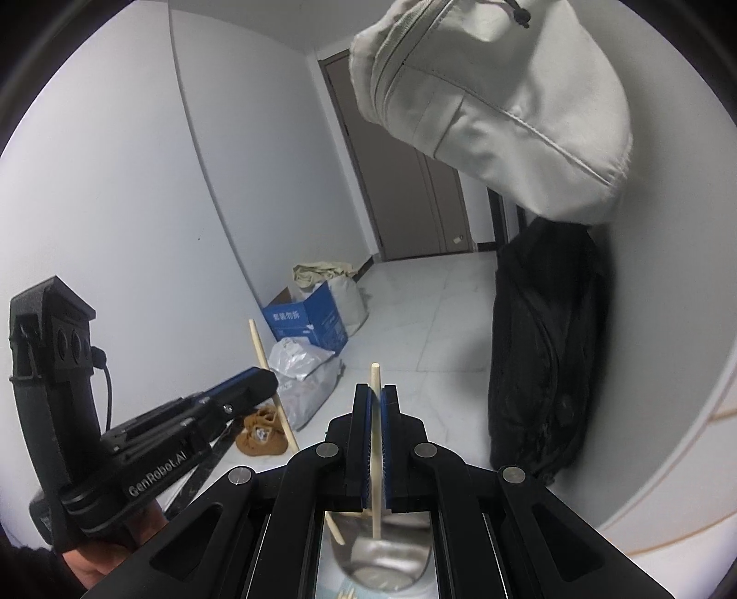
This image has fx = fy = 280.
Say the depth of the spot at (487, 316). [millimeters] The camera is 1426 mm from the spot at (487, 316).
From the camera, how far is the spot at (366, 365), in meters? 1.371 m.
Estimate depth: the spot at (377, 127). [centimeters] The spot at (377, 127) sits about 191.5 cm away.
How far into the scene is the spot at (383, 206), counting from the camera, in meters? Roughly 2.320 m.
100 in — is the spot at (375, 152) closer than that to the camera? Yes
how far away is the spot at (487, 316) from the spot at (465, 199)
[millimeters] Looks like 1123 mm.
